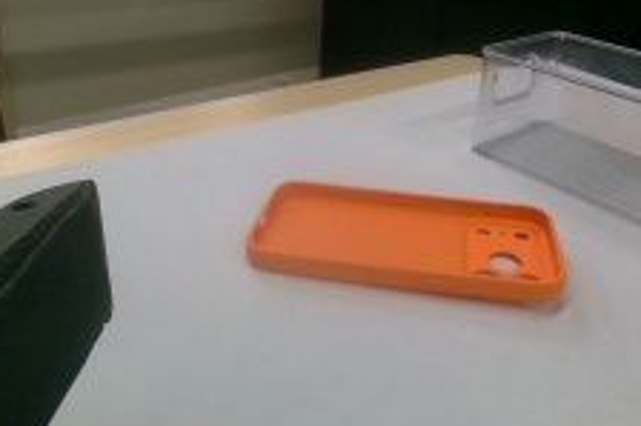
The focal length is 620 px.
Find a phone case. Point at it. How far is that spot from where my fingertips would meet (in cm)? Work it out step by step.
Where the fingertips would meet: at (398, 198), depth ≈ 11.2 cm
Phone case: at (459, 247), depth ≈ 31.6 cm
Forward = object depth - fingertip depth = 31.6 - 11.2 = 20.4 cm
Right of the fingertips ≈ 5.1 cm
Down from the fingertips ≈ 3.7 cm
Distance = √(forward² + right² + down²) = √(20.4² + 5.1² + 3.7²) = 21.4 cm
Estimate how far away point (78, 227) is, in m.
0.082
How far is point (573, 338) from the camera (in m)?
0.262
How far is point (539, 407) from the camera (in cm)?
22.7
